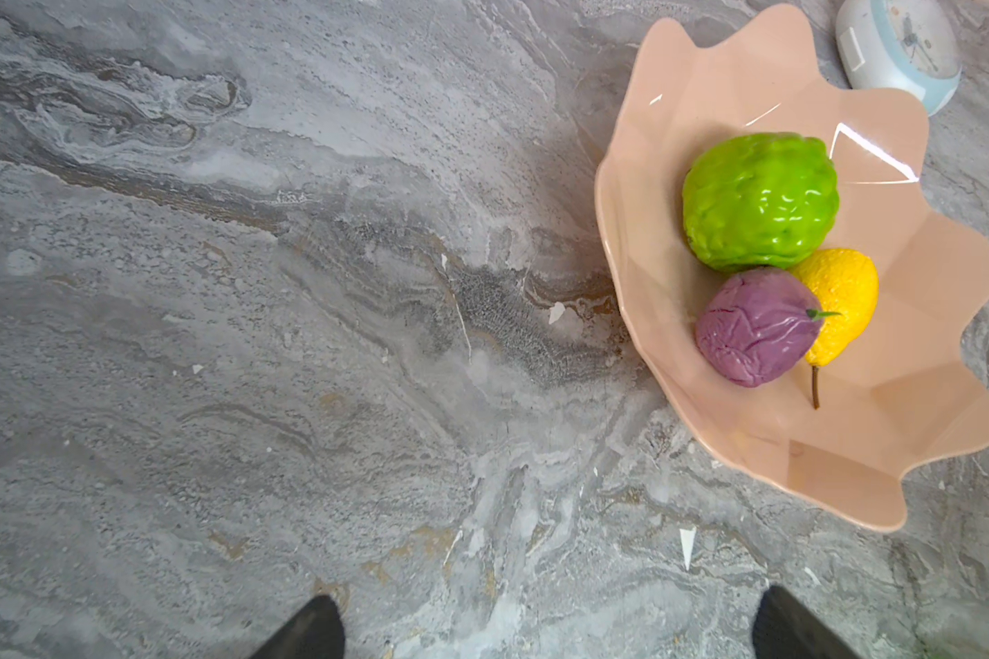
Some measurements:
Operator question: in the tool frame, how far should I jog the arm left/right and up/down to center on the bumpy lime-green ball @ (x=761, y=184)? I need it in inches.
right: 4.1; up: 2.2

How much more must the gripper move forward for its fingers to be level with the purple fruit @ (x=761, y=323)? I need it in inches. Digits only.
5.6

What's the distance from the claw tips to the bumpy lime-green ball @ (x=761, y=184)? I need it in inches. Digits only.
8.0

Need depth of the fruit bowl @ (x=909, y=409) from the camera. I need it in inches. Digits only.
10.0

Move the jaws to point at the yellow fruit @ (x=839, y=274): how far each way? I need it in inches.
right: 6.2; up: 0.4

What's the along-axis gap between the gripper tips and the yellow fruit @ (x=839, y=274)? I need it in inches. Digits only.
6.9

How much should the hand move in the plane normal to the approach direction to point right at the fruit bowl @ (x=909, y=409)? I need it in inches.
right: 7.9; down: 2.1

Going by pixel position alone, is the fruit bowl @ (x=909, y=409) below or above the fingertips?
above

